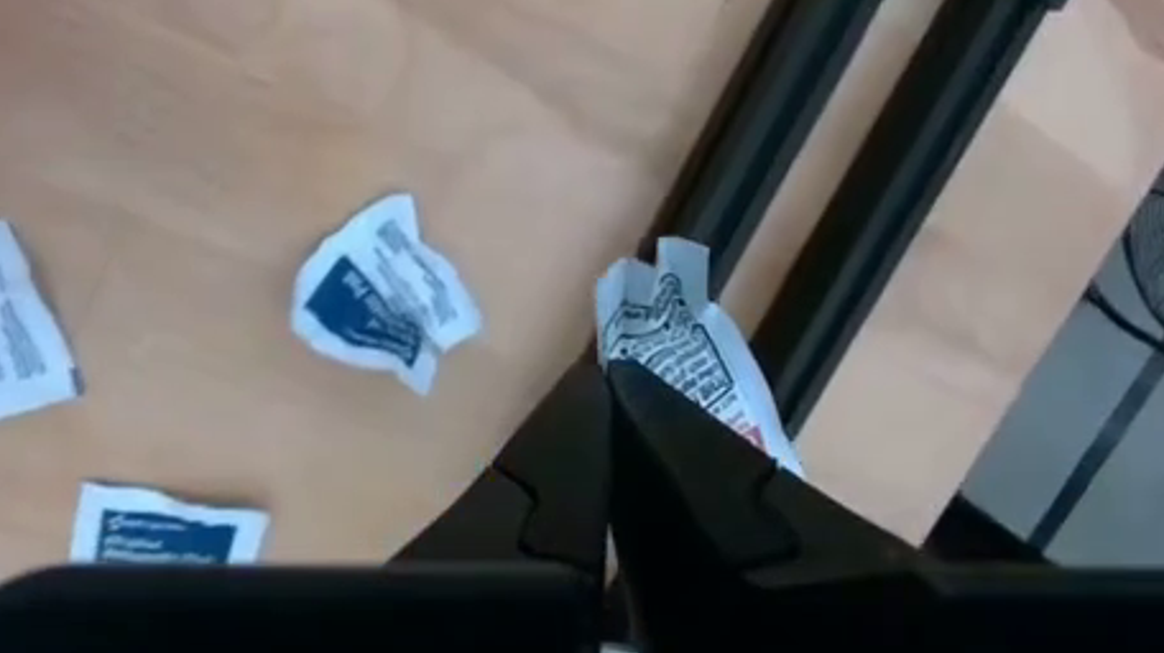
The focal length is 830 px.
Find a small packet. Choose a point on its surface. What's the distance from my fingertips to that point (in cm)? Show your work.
Where the fingertips would meet: pixel (598, 392), depth ≈ 10.9 cm
Small packet: pixel (139, 526), depth ≈ 23.2 cm
Forward = object depth − fingertip depth = 23.2 − 10.9 = 12.3 cm
Right of the fingertips ≈ -11.7 cm
Down from the fingertips ≈ 5.9 cm
Distance = √(forward² + right² + down²) = √(12.3² + (-11.7)² + 5.9²) = 18.0 cm
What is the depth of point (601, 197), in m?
0.25
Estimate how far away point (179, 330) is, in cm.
21.8
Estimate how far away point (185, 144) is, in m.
0.20
